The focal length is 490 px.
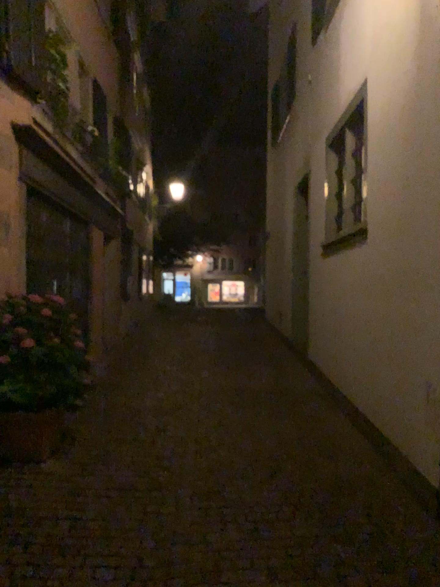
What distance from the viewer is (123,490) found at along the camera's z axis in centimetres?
335

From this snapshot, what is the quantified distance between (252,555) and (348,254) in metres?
3.14

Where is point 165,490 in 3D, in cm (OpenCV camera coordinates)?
(-37, 138, 336)

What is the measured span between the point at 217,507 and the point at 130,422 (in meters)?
1.82

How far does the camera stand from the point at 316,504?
3113 mm

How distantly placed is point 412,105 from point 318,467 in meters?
2.63

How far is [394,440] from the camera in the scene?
3627 millimetres

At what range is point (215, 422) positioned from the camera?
15.7 feet

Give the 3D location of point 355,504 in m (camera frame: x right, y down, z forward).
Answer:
(0.85, 1.36, 3.09)

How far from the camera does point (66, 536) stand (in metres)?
2.79

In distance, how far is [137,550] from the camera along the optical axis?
2691mm

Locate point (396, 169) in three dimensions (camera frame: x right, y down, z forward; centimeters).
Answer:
(130, -86, 362)

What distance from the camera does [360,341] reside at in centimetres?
452

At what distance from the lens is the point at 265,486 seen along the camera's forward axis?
134 inches

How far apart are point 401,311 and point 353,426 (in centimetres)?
145

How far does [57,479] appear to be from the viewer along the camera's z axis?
347 cm

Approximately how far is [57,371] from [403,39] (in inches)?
139
